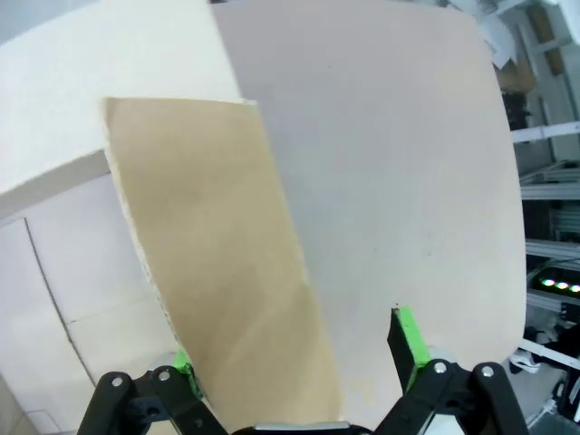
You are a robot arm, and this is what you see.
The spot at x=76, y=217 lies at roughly 261 mm from the camera.
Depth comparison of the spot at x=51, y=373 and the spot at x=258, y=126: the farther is the spot at x=51, y=373.
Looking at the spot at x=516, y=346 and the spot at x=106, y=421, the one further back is the spot at x=516, y=346.
